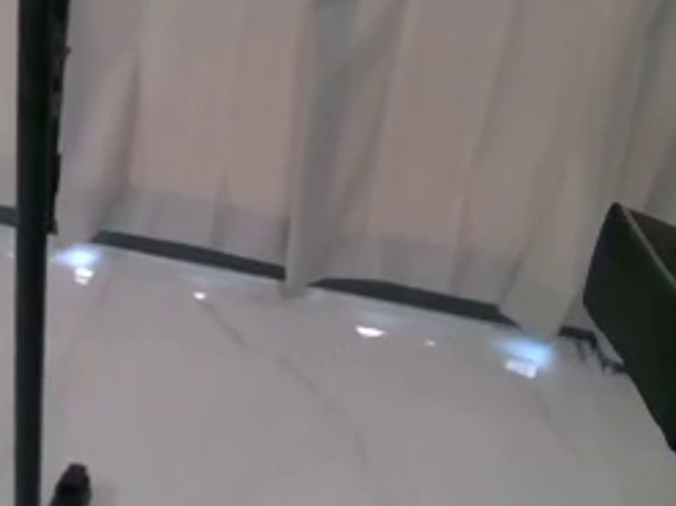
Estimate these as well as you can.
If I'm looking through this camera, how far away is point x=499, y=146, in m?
1.47 m
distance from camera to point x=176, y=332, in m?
1.36 m
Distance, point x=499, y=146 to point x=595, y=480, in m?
0.52 m
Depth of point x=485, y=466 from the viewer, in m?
1.25 m
